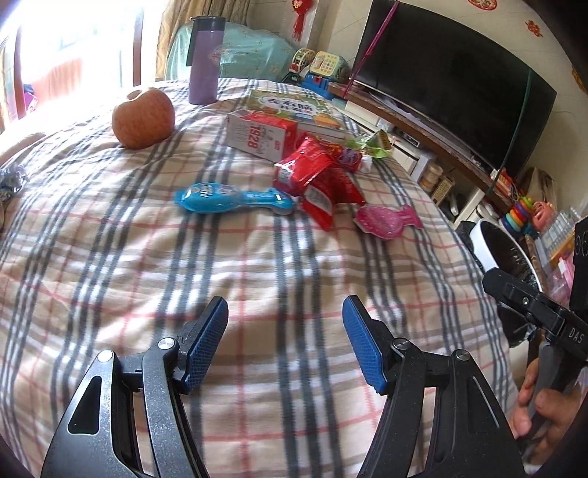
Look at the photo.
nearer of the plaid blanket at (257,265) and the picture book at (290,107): plaid blanket
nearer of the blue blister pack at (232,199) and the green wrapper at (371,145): blue blister pack
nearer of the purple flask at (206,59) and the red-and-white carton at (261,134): red-and-white carton
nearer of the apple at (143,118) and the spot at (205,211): spot at (205,211)
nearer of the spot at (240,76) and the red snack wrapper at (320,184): red snack wrapper at (320,184)
